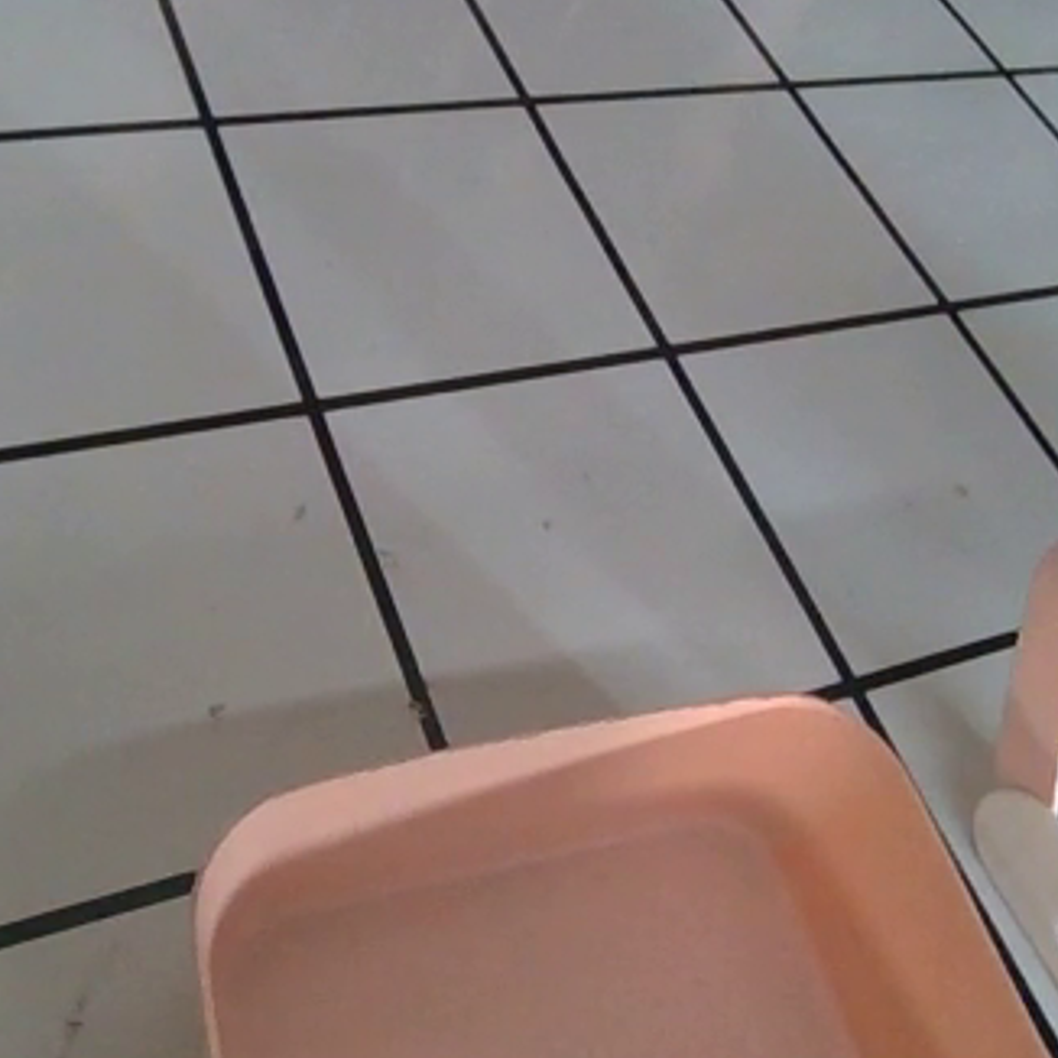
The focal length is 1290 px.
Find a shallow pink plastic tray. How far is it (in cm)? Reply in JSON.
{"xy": [663, 942], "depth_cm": 24.7}
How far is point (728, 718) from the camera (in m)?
0.24
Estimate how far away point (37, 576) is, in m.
0.26
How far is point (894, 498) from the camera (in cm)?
33.3
